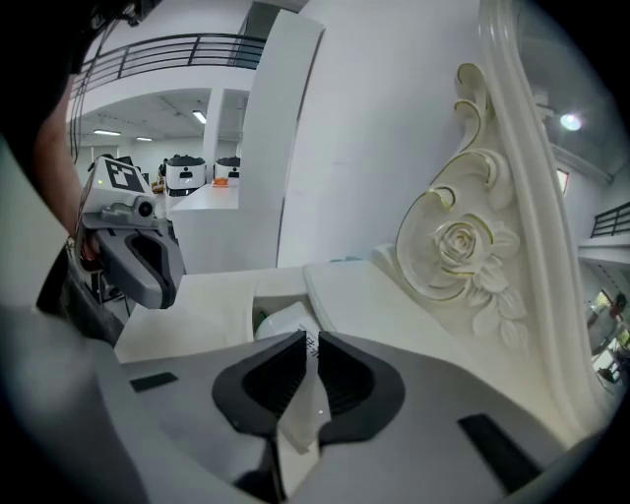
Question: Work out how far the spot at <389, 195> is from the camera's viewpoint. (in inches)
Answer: 9.8 inches

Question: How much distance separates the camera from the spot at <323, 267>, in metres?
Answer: 0.211 metres

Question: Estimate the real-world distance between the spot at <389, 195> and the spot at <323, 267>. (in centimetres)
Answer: 18.3 centimetres

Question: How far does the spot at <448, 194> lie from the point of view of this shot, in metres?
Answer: 0.131 metres

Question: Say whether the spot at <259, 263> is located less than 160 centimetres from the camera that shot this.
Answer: Yep

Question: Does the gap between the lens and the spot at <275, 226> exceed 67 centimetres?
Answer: Yep

